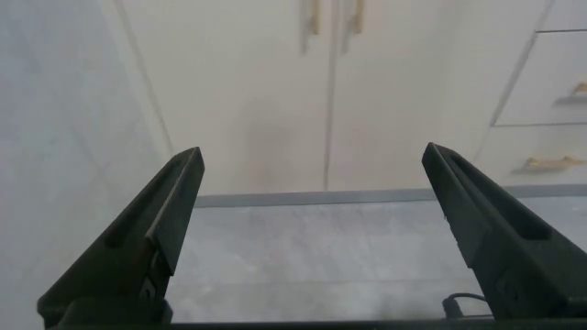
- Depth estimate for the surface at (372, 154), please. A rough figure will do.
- About 0.78 meters from the camera.
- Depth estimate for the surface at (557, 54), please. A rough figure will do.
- About 0.61 meters from the camera.
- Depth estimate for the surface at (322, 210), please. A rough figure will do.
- About 0.94 meters from the camera.
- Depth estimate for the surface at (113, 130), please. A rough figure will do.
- About 0.58 meters from the camera.
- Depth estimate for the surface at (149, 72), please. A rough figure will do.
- About 0.63 meters from the camera.
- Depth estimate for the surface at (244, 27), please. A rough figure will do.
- About 0.57 meters from the camera.
